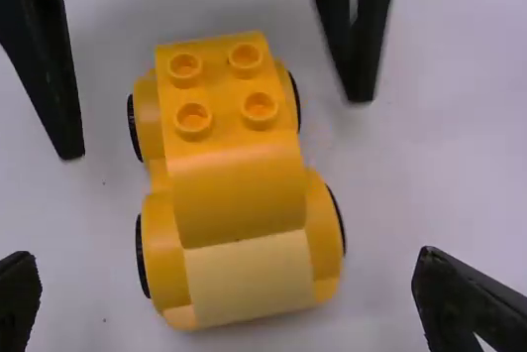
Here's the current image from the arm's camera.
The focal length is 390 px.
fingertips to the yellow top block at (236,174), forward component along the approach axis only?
7 millimeters
